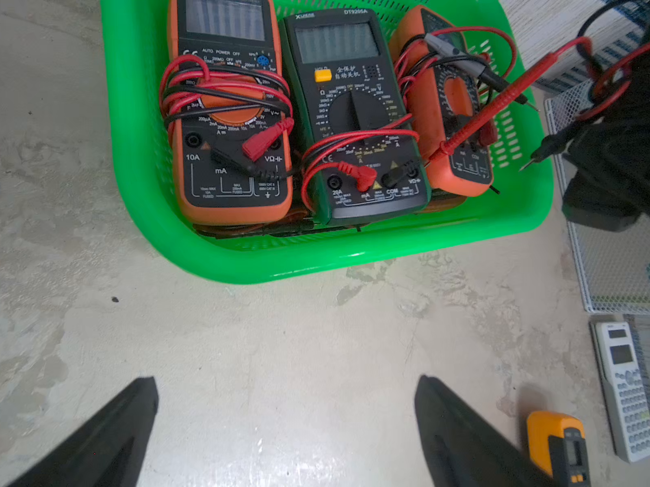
Suppose two copies of the yellow multimeter seen at (556, 432) slid sideways at the same speed in opposite directions. Which way, right or left, is the one that exits the photo last going?
=> Left.
Consider two statements: the black multimeter seen at (334, 46) is to the right of the yellow multimeter seen at (556, 432), and the black multimeter seen at (334, 46) is to the left of the yellow multimeter seen at (556, 432). Which statement holds, the first claim or the second claim?
=> The second claim.
A vertical partition drawn in the image halfway between the orange meter seen at (223, 31) and the black multimeter seen at (334, 46) splits the picture in two. Which part holds the black multimeter seen at (334, 46): left or right?
=> Right.
